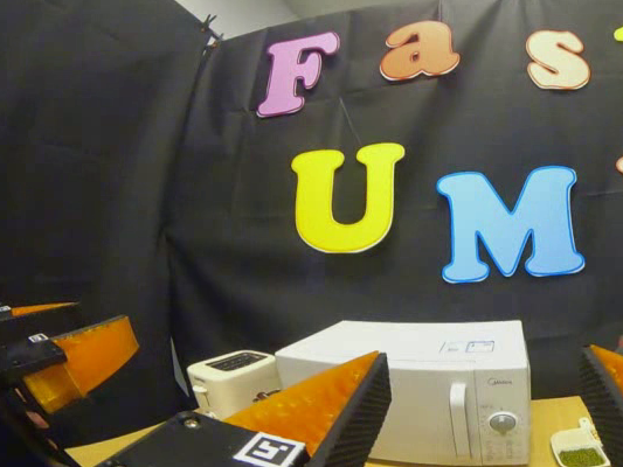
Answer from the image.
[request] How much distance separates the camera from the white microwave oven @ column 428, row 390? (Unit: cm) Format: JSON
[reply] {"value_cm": 50.1}
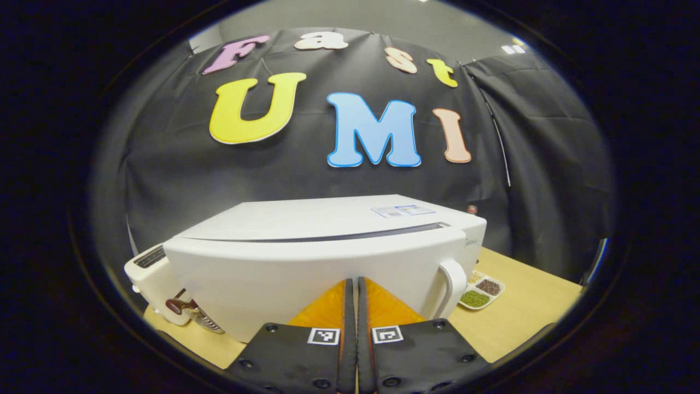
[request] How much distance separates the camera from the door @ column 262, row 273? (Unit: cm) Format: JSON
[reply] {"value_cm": 12.8}
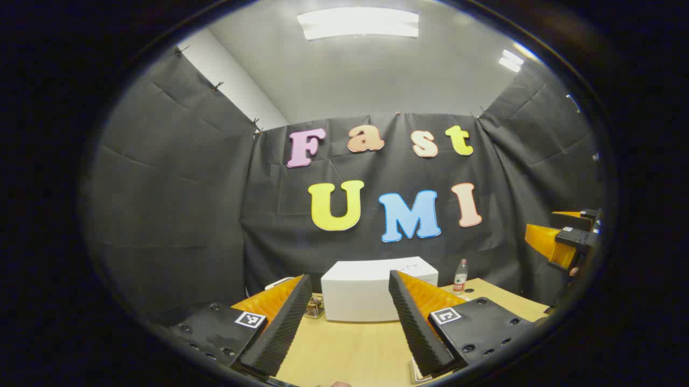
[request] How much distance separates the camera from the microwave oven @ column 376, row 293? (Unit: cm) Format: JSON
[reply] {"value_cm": 55.0}
